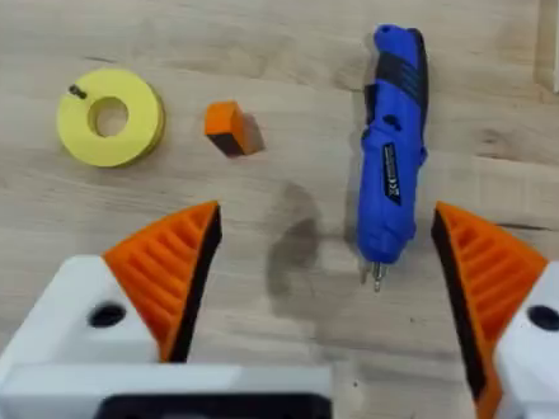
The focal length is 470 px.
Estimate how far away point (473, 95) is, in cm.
43.3
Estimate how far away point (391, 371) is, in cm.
39.8
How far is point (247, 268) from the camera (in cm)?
40.9
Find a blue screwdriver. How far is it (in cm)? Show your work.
Pixel: (394, 152)
Edges: (388, 265), (399, 26)
Size in pixels = √((399 - 388)² + (265 - 26)²) = 239 px
Real size ≈ 20.5 cm
Depth = focal length × real size / size in pixels = 470 × 20.5 / 239 = 40.3 cm
